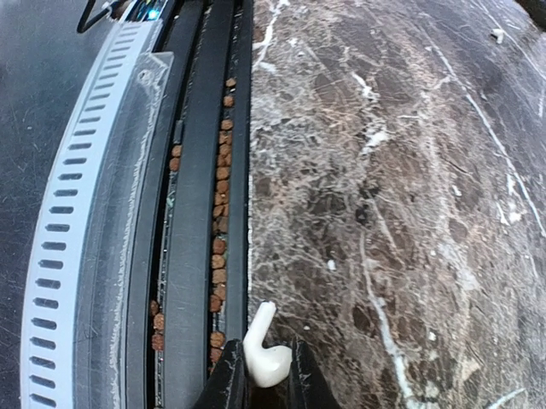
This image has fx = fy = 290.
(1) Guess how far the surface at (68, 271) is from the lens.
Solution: 5.1 inches
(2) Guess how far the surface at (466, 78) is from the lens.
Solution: 8.6 inches
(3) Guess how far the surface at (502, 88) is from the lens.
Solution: 8.8 inches
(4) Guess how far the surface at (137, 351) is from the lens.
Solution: 4.7 inches
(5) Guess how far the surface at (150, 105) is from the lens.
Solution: 6.8 inches
